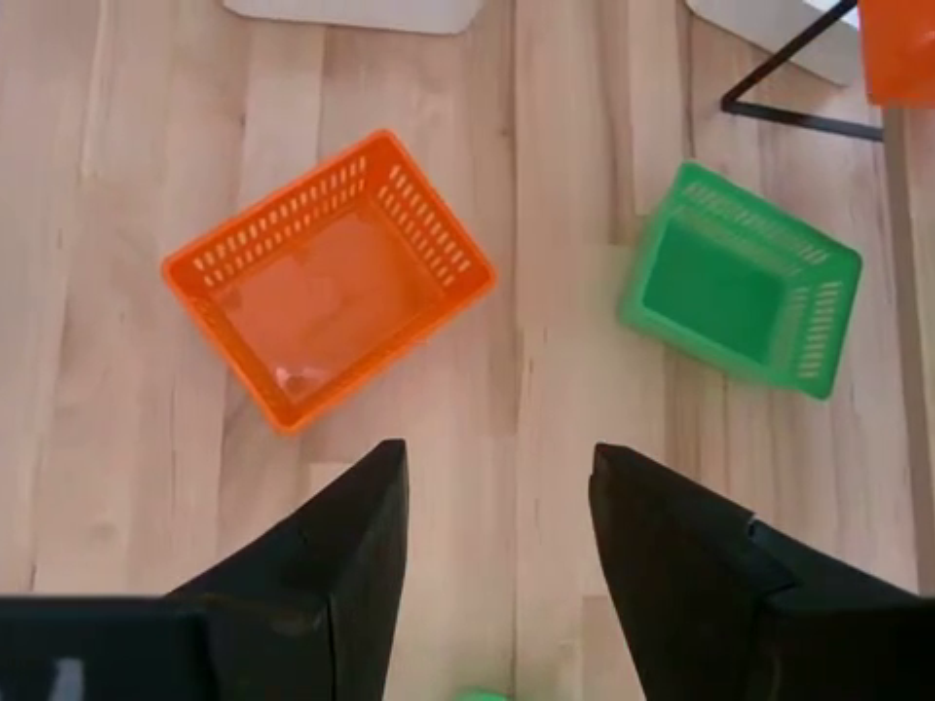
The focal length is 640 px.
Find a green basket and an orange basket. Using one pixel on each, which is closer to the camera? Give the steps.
Green basket: pixel (745, 283), depth ≈ 47.6 cm
Orange basket: pixel (328, 279), depth ≈ 40.0 cm
Compare the depths: 40.0 < 47.6
Closer: orange basket
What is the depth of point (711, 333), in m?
0.46
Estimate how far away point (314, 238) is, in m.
0.40
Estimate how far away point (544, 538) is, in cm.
41.0
